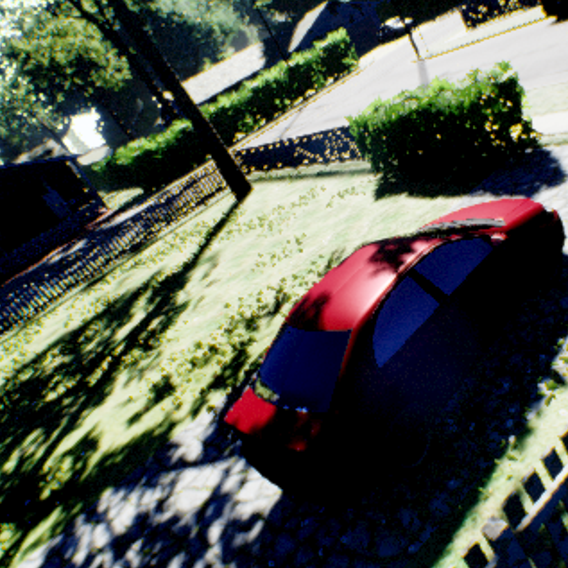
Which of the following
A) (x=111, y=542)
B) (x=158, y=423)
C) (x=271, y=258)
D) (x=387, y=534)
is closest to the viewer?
(x=387, y=534)

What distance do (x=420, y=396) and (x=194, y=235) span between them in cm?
1671

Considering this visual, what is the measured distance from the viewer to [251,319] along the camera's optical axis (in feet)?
37.8

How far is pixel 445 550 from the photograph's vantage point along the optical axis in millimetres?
4804

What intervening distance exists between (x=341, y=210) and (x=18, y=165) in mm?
35586

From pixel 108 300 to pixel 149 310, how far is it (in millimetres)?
4023

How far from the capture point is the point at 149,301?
667 inches

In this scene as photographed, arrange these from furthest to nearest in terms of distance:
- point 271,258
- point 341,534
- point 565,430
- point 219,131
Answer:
point 219,131, point 271,258, point 341,534, point 565,430

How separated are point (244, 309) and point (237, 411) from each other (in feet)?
20.0

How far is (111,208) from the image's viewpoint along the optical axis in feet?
154

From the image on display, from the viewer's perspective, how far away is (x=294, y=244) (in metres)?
14.3

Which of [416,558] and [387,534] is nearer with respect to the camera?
[416,558]

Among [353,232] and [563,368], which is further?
[353,232]

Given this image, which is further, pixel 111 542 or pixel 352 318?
pixel 111 542

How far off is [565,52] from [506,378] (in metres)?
14.4

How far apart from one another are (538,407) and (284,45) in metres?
58.4

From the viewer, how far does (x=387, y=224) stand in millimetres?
11958

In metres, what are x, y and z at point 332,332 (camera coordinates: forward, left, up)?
(5.75, -0.52, -0.47)

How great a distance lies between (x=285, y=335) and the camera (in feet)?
20.9

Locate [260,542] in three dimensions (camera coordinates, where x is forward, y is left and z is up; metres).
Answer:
(6.23, 0.19, -2.66)

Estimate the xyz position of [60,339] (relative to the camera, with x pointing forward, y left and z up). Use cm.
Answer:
(1871, 653, -160)

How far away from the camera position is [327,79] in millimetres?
44930

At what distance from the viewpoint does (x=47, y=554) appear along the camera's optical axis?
848 cm
